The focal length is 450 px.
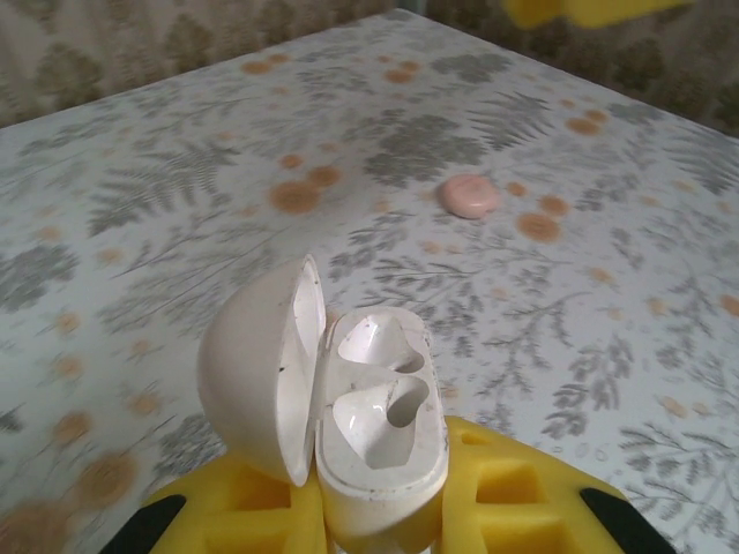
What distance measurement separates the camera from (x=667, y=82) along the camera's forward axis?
613 mm

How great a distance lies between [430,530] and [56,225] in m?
0.40

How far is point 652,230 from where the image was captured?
0.41 meters

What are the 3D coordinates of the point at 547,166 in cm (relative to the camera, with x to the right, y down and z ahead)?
(18.4, -11.7, 47.1)

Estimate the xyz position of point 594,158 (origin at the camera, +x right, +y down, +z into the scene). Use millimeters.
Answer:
(243, -131, 491)

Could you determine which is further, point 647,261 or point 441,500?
point 647,261

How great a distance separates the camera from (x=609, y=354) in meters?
0.32

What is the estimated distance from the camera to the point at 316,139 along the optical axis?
47.1 centimetres

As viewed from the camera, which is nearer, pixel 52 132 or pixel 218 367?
pixel 218 367

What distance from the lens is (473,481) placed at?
0.07m

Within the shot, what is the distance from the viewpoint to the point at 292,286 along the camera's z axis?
0.08 m

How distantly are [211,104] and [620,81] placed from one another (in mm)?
570

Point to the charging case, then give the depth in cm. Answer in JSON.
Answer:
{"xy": [375, 439], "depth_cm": 6.9}

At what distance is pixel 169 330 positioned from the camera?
29.8 cm

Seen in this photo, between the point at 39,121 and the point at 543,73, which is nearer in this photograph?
the point at 39,121

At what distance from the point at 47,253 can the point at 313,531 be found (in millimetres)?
369

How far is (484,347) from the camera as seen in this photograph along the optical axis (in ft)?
1.02

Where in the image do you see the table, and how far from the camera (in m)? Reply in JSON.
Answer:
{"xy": [139, 173], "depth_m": 0.407}

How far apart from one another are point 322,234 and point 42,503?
24.5 cm
